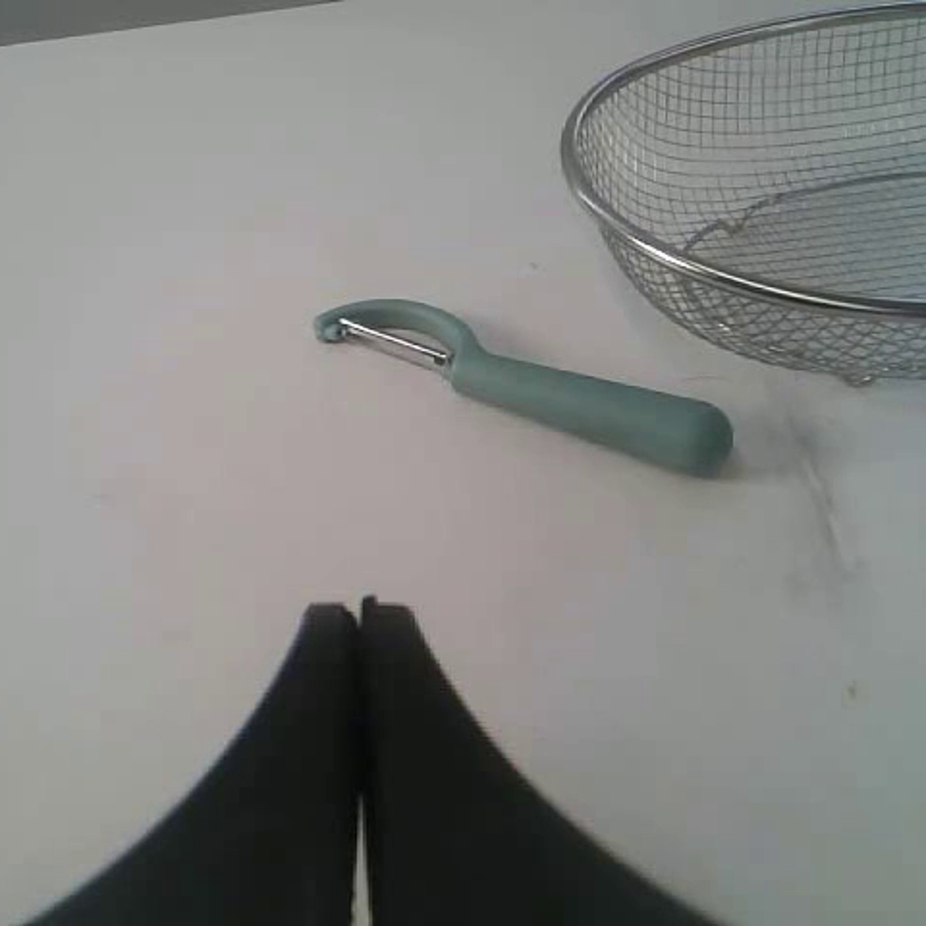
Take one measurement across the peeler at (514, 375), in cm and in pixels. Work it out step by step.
True size: about 16.4 cm
Endpoints: (328, 310), (732, 452)
Size in pixels = sqrt((732 - 328)^2 + (452 - 310)^2) = 428 px
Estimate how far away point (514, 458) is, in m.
0.324
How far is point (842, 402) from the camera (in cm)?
33.3
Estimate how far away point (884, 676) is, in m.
0.251
